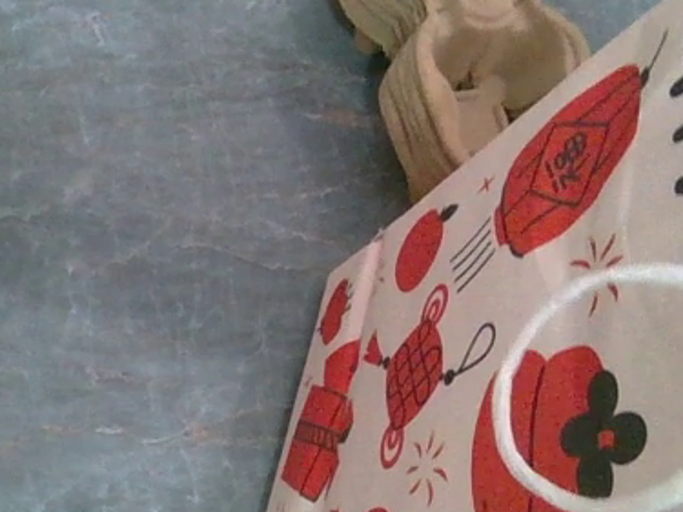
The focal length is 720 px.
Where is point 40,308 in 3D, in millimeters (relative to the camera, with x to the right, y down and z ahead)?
(-150, 26, 342)

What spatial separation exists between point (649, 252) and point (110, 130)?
0.309m

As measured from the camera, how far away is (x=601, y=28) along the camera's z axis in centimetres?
55.2

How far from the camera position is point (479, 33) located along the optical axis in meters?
0.392

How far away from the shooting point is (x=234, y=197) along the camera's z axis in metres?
0.401

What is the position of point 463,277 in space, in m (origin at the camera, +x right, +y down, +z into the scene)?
(0.037, 0.007, 0.227)

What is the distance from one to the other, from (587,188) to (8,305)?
274 mm

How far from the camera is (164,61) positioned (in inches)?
16.43

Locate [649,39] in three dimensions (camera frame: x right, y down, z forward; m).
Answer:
(0.075, -0.053, 0.189)

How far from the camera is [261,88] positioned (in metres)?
0.433

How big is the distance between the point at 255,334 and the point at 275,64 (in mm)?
172

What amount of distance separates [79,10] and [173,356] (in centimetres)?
21.3

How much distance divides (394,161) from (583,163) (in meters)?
0.258

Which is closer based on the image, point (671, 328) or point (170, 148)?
point (671, 328)

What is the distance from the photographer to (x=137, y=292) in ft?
1.189

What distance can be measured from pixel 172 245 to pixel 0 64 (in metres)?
0.140

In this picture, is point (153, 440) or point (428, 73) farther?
point (428, 73)

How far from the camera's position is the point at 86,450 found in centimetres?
32.6

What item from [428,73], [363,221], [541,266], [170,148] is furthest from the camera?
[363,221]

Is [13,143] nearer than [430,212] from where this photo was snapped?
No

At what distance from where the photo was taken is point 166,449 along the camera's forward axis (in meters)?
0.339

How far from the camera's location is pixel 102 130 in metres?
0.388

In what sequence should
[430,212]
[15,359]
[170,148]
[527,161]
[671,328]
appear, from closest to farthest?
[671,328], [527,161], [430,212], [15,359], [170,148]
